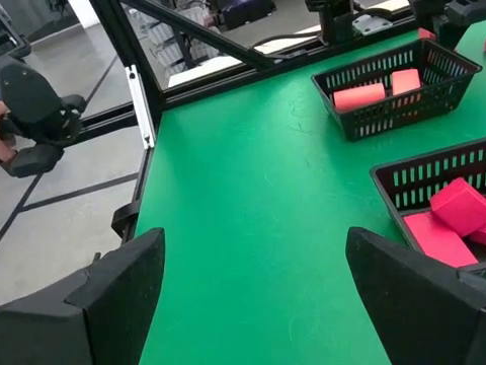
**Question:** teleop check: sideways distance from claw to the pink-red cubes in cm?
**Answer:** 16.7 centimetres to the right

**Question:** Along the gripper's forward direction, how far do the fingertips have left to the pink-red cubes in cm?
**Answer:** 12.6 centimetres

